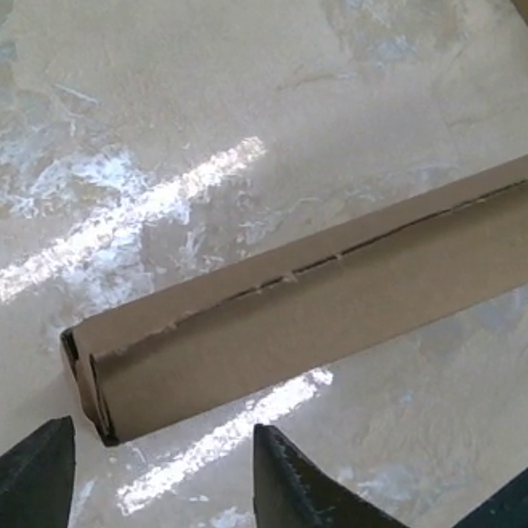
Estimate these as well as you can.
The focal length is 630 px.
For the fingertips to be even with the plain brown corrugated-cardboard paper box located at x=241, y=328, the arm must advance 0.026 meters.
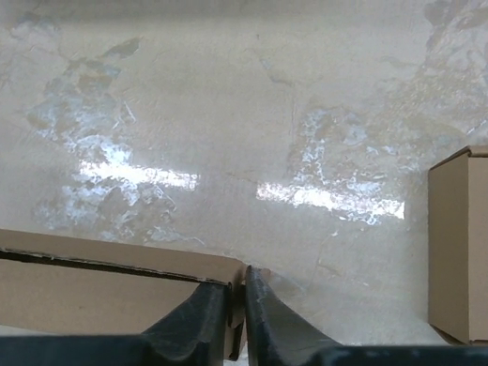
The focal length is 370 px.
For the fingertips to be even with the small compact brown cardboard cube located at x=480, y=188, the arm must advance 0.065 meters.
